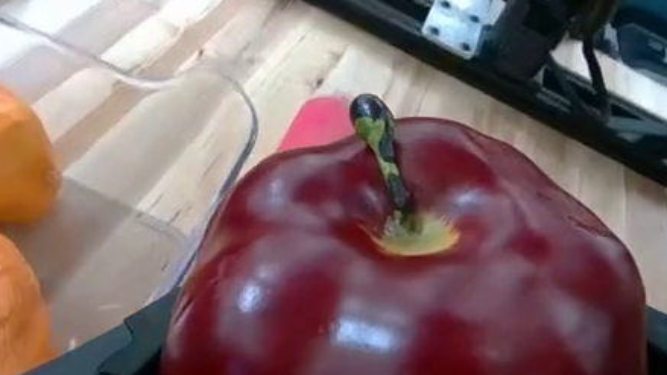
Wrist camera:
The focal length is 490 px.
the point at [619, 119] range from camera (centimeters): 43.0
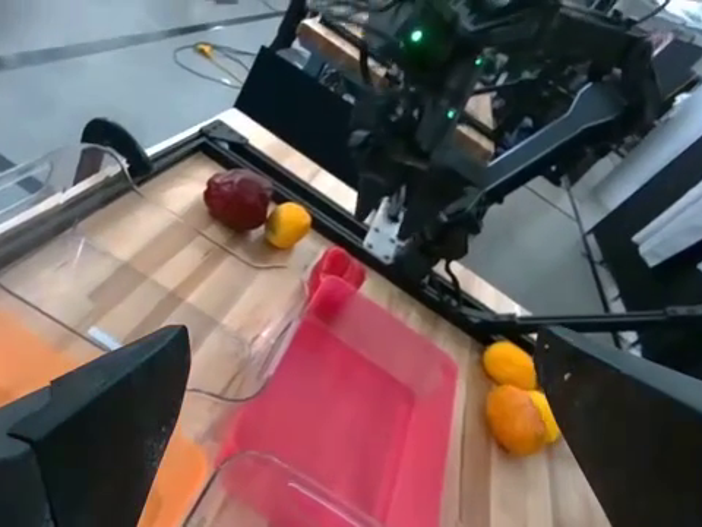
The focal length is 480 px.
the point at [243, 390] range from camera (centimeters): 45.7
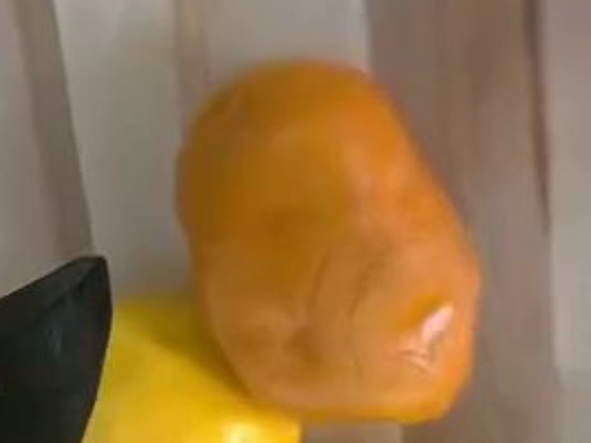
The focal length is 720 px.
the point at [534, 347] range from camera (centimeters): 19.7
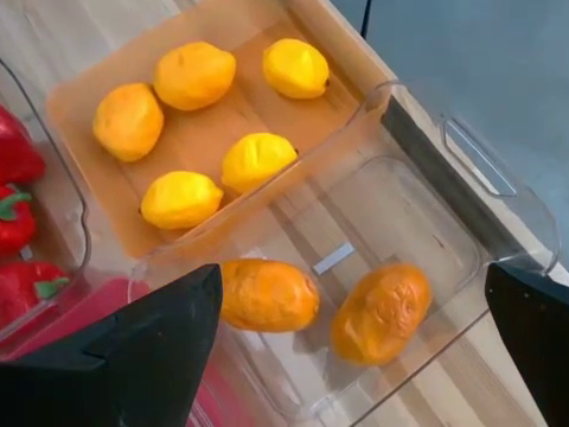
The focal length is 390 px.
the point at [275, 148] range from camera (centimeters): 34.0
